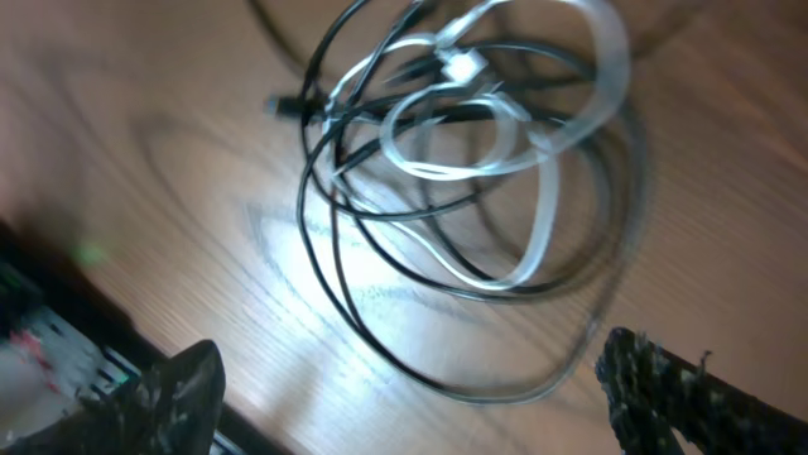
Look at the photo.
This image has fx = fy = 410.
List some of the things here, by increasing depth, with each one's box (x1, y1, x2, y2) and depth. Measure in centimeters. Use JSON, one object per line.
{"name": "white cable", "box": [323, 0, 629, 291], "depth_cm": 23.0}
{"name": "black cable", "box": [297, 0, 646, 404], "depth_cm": 24.0}
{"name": "black electronic device", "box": [0, 224, 288, 455], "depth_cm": 34.8}

